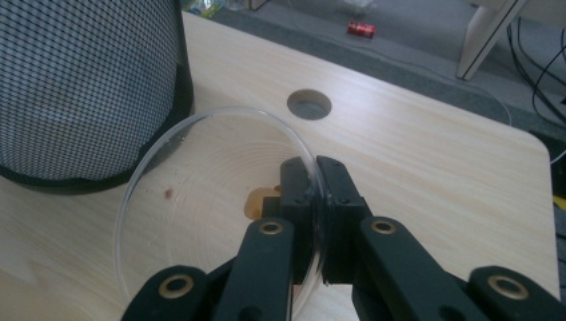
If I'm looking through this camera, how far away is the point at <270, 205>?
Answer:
About 8.6 cm.
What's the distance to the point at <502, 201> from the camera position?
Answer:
About 26.6 cm.
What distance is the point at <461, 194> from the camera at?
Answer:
About 26.8 cm.
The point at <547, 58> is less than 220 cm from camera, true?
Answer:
Yes.
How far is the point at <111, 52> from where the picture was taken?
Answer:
About 18.2 cm.
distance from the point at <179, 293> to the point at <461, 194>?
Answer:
About 28.4 cm.
